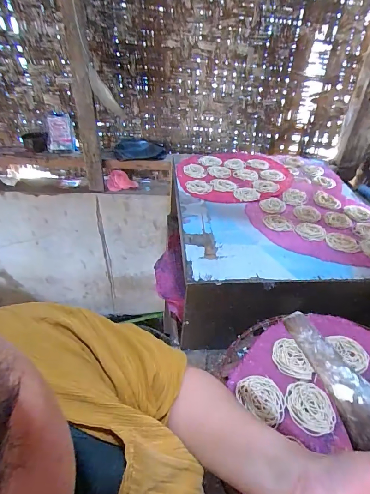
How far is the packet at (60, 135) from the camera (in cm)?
121.8
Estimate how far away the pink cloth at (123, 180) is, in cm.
129.3
